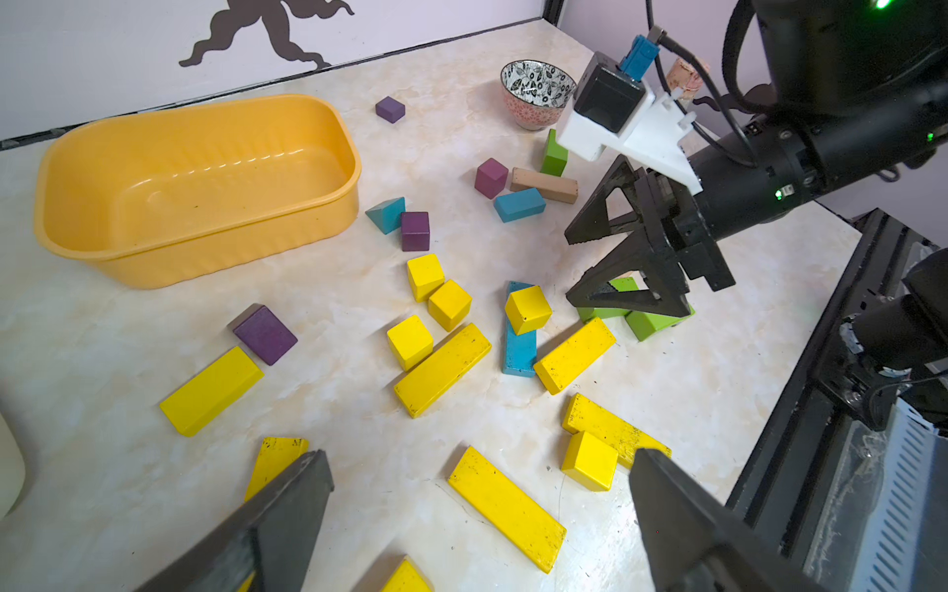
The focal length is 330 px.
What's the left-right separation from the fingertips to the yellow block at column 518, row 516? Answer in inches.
Estimate: 1.2 inches right.

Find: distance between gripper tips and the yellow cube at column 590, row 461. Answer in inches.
It measures 7.9 inches.

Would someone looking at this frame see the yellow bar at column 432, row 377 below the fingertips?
No.

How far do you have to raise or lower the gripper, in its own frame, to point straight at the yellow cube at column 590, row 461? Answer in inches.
Go 5.7 inches down.

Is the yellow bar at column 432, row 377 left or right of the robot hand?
Left, as far as I can tell.

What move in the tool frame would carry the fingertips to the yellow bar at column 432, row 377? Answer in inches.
Go 1.5 inches left, 4.3 inches down and 6.3 inches forward.

